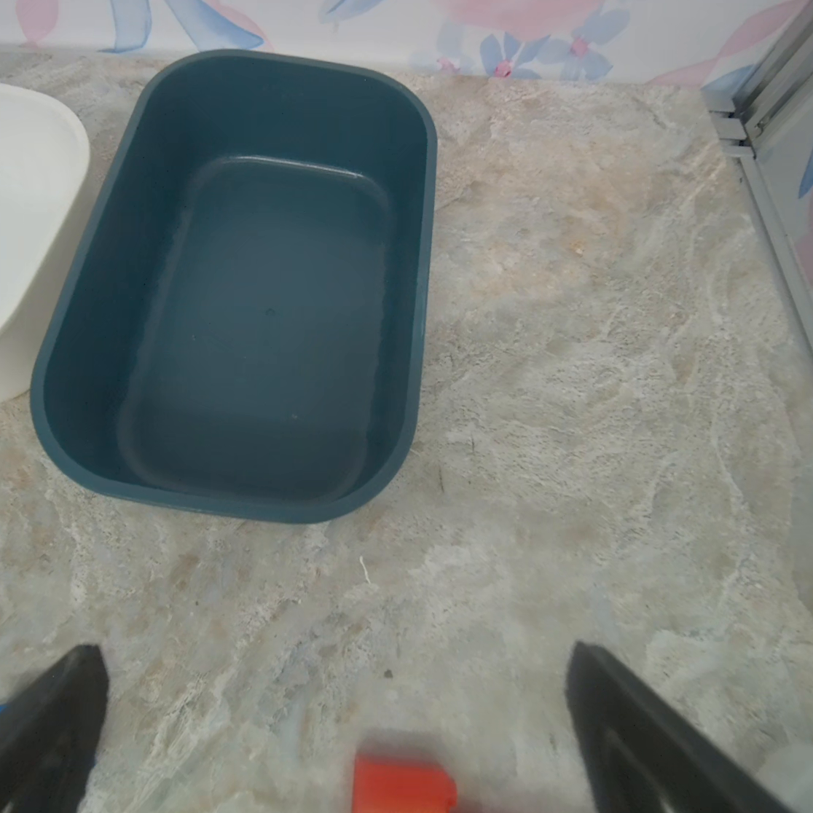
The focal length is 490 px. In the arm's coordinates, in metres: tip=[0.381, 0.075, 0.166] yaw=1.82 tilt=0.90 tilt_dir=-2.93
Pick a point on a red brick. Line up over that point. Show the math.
Red brick: at (405, 796)
Where the gripper would land: (316, 649)
Offset right in the image ≈ 0.036 m
Offset up in the image ≈ -0.052 m
Image right, in the arm's axes = (cos(yaw), sin(yaw)) = (cos(1.82), sin(1.82)) = (-0.247, 0.969)
Image up, in the arm's axes = (-sin(yaw), cos(yaw)) = (-0.969, -0.247)
Move = offset right × image right + offset up × image up = 0.036 × (-0.247, 0.969) + (-0.052) × (-0.969, -0.247) = (0.041, 0.048) m
Goal = tip + move = (0.381, 0.075) + (0.041, 0.048) = (0.422, 0.123) m
Length of the move = √(0.041² + 0.048²) = 0.063 m
Lined up to begin with (within 0.02 m)? 0.063 ≥ 0.02, so no
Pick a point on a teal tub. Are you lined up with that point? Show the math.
Teal tub: at (250, 319)
Where the gripper would land: (316, 649)
Offset right in the image ≈ -0.041 m
Offset up in the image ≈ 0.165 m
Image right, in the arm's axes = (cos(yaw), sin(yaw)) = (cos(1.82), sin(1.82)) = (-0.247, 0.969)
Image up, in the arm's axes = (-sin(yaw), cos(yaw)) = (-0.969, -0.247)
Move = offset right × image right + offset up × image up = -0.041 × (-0.247, 0.969) + 0.165 × (-0.969, -0.247) = (-0.150, -0.080) m
Goal = tip + move = (0.381, 0.075) + (-0.150, -0.080) = (0.231, -0.005) m
Length of the move = √((-0.150)² + (-0.080)²) = 0.170 m
Lined up (within 0.02 m)? 0.170 ≥ 0.02, so no
